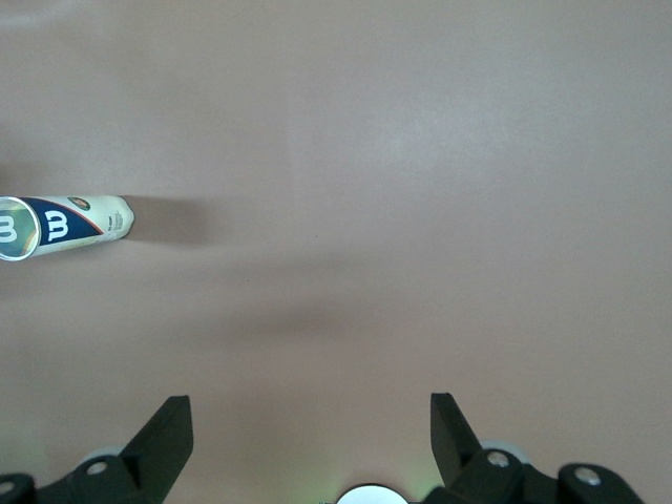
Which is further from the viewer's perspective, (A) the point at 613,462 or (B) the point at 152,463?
(A) the point at 613,462

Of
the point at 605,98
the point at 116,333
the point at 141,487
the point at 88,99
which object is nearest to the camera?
the point at 141,487

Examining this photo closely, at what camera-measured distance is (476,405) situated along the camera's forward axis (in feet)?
2.242

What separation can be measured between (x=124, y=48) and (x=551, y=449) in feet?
3.154

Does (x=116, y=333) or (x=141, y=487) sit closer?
(x=141, y=487)

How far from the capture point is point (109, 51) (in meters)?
0.634

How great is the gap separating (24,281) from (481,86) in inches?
32.56

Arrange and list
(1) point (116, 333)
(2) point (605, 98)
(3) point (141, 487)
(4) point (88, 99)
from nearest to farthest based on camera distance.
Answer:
(3) point (141, 487)
(2) point (605, 98)
(4) point (88, 99)
(1) point (116, 333)

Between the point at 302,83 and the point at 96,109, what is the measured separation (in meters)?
0.339

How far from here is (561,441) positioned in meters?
0.682

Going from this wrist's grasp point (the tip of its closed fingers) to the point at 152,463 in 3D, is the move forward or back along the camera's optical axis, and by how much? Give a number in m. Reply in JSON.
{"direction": "back", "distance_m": 0.046}

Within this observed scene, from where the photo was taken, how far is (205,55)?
2.048 feet

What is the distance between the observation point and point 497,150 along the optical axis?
2.020 ft

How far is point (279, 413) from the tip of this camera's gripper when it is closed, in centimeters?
59.8

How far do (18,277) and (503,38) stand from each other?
2.908 ft

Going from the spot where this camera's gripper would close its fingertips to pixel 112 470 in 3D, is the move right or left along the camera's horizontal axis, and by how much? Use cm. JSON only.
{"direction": "left", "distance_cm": 4.6}

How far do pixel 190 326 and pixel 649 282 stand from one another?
2.455ft

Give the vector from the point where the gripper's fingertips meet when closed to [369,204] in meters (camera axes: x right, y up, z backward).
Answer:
(0.059, 0.138, -0.479)

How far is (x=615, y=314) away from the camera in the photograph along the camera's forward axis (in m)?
0.641

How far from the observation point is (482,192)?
2.057ft

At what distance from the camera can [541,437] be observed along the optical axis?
26.93 inches

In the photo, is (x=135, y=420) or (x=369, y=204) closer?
(x=369, y=204)

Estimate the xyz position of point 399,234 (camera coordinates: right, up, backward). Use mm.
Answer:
(97, 30, -647)

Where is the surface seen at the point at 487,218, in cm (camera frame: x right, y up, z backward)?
(23.3, 5.4, -63.3)

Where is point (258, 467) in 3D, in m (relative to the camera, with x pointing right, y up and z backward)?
(-0.144, -0.389, -0.732)

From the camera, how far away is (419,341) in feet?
2.207

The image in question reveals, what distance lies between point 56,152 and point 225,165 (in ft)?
0.943
